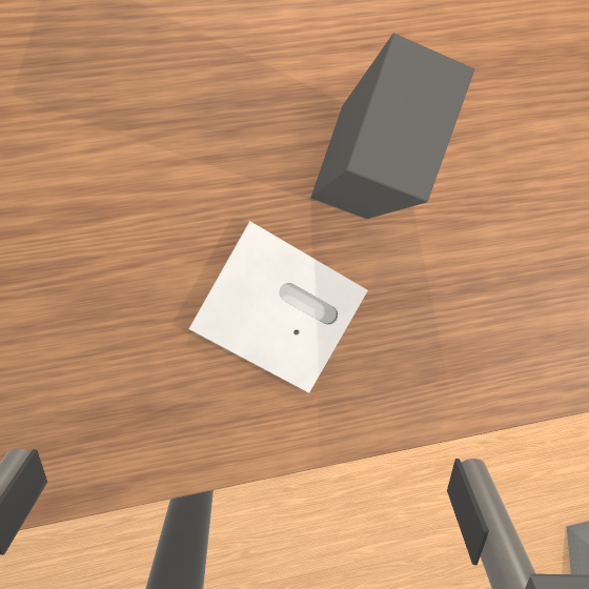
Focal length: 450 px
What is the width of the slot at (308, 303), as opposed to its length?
about 1.7 cm
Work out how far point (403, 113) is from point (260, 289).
about 18.3 cm
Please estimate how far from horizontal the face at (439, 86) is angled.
about 0°
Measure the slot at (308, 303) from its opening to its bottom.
about 0.7 cm
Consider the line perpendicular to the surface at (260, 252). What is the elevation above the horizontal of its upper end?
about 90°
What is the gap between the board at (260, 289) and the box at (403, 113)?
about 4.5 cm
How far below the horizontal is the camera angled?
about 81°
